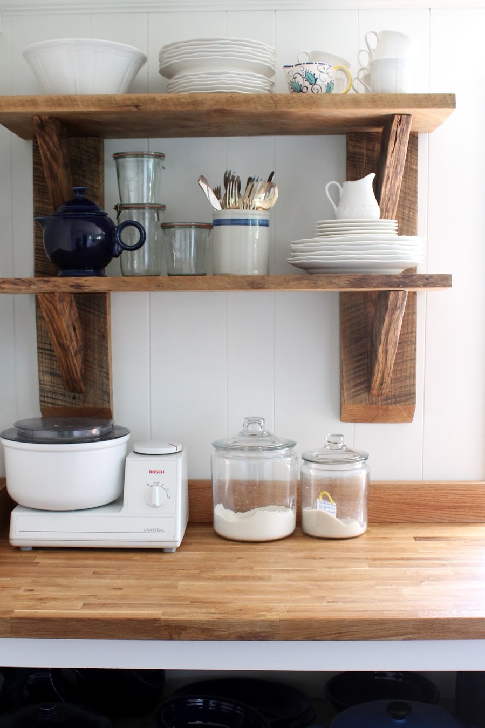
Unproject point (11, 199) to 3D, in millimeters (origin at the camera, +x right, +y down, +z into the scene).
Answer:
(-557, -395, 1965)

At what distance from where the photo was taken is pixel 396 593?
1526 millimetres

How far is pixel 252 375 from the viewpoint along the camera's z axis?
1.99m

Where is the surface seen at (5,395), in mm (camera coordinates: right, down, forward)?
(-587, 79, 2003)

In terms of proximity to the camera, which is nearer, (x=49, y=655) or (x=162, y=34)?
(x=49, y=655)

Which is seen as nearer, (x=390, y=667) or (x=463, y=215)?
(x=390, y=667)

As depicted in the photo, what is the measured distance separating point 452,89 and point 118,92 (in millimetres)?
776

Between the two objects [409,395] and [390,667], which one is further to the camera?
[409,395]

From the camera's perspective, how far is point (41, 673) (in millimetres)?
1882

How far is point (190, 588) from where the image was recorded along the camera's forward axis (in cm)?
155

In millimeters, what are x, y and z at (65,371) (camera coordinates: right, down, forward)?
(-416, 17, 1902)

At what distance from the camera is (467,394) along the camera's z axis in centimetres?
200

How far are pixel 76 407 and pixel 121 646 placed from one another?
694 mm

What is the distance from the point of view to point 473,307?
197cm

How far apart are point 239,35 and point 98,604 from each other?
4.30 ft

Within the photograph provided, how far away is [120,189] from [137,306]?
29cm

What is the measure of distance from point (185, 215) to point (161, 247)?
133 mm

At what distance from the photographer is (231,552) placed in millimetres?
1762

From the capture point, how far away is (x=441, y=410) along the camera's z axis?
1999 mm

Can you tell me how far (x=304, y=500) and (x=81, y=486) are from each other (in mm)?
512

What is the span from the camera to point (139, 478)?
1770mm
